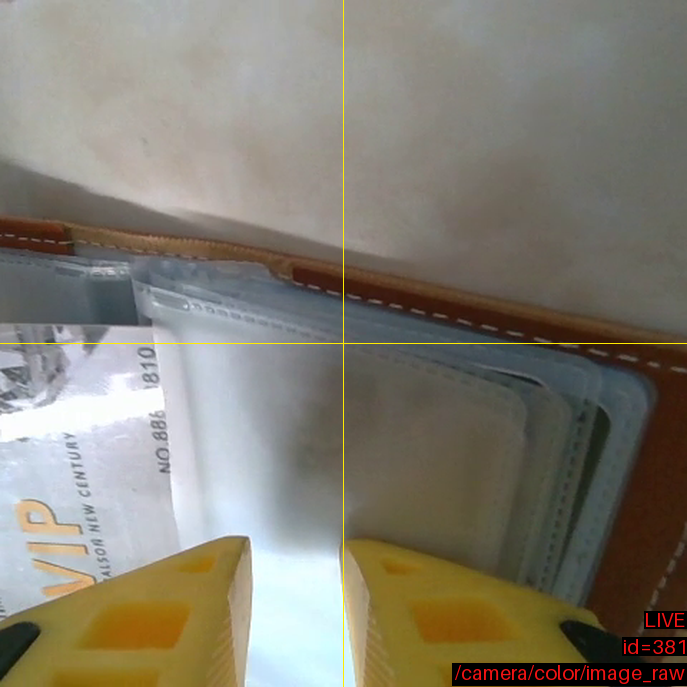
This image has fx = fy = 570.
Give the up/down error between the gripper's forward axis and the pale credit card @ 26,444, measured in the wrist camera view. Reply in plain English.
Seen from the wrist camera, the pale credit card @ 26,444 sits off the gripper axis vertically, at 0.014 m up.

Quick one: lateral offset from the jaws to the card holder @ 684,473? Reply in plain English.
To be in line with the card holder @ 684,473, the fingertips should slide 0.043 m to the right.

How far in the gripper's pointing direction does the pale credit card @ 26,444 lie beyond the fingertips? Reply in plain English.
Ignoring sideways offset, the pale credit card @ 26,444 is ahead of the fingertips along the gripper's axis by 0.013 m.

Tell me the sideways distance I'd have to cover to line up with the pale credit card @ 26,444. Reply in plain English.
I need to move sideways to line up with the pale credit card @ 26,444, and the move is 0.048 m to the left.

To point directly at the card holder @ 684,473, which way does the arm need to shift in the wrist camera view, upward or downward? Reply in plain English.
In this camera frame, the fingers aim at the card holder @ 684,473 once they move up.

